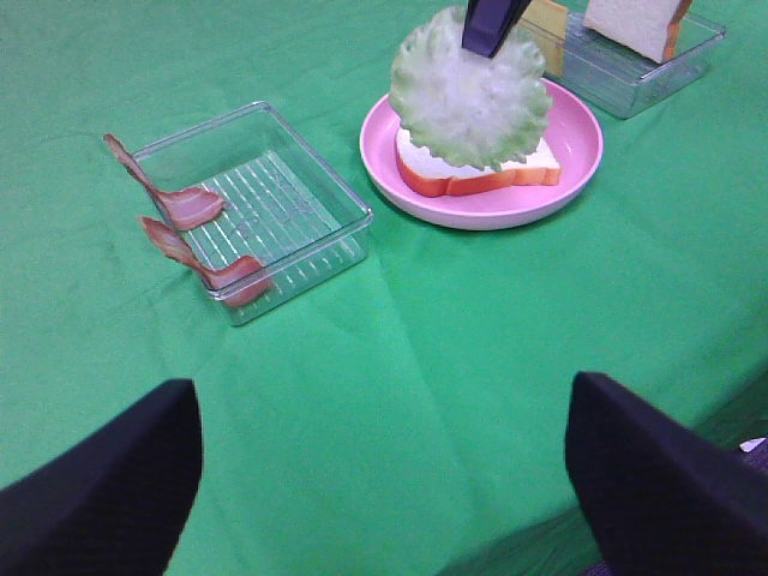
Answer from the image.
Along the line the hand is pointing, how far ahead of the fingertips does the orange crust seen at (519, 177) lie in cm? Roughly is fine. Leave out the unit. -> 40
am i left of the orange crust seen at (519, 177)
Answer yes or no. -> Yes.
